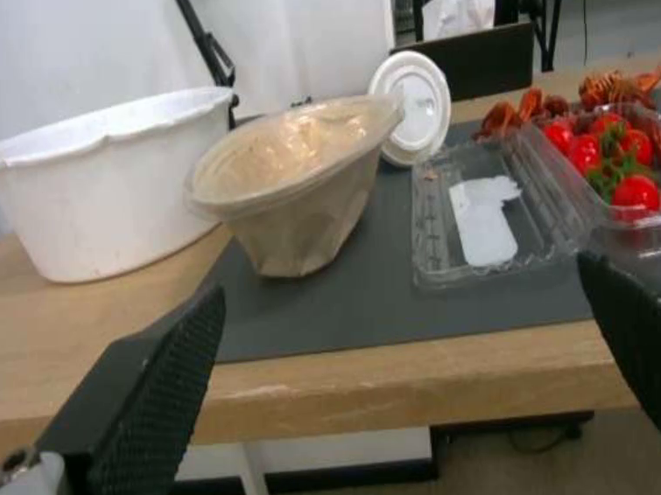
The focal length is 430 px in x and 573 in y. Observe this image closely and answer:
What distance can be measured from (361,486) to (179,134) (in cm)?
97.0

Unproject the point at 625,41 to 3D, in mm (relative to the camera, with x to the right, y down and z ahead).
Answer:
(1834, -963, 2507)

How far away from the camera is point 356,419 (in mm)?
216

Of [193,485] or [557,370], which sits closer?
[557,370]

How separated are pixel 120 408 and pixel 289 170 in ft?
1.053

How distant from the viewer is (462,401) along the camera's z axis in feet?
0.670

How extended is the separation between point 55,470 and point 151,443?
20 millimetres

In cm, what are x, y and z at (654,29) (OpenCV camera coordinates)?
(199.7, -101.2, 247.0)

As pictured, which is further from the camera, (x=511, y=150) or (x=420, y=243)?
(x=511, y=150)

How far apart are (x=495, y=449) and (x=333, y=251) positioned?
40.07 inches

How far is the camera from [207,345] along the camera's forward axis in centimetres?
11.0

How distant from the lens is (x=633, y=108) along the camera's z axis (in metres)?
0.364

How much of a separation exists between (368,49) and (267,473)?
0.892 m

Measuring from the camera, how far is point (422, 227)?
1.056 ft

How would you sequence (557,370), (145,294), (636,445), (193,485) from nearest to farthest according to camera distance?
(557,370) < (145,294) < (636,445) < (193,485)

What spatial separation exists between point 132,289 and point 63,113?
727mm

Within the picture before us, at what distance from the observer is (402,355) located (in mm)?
223

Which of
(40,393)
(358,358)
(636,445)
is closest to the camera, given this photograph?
(358,358)

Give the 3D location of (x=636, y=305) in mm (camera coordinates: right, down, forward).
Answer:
(66, 10, 88)

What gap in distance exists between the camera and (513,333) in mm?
216

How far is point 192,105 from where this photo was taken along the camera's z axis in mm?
520

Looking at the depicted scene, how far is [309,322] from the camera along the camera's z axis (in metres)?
0.265

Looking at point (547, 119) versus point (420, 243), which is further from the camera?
point (547, 119)
